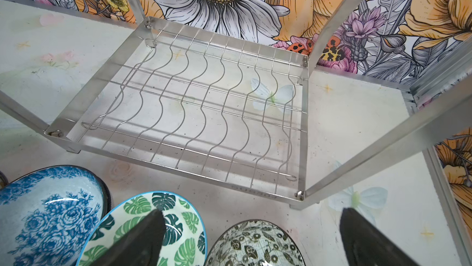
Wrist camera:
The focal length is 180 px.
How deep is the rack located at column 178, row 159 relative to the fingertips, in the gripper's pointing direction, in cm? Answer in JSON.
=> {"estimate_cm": 19.0}
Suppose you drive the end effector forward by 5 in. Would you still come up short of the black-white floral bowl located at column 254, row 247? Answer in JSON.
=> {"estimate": false}
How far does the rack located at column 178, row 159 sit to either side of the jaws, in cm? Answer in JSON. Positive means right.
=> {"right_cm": -12.6}
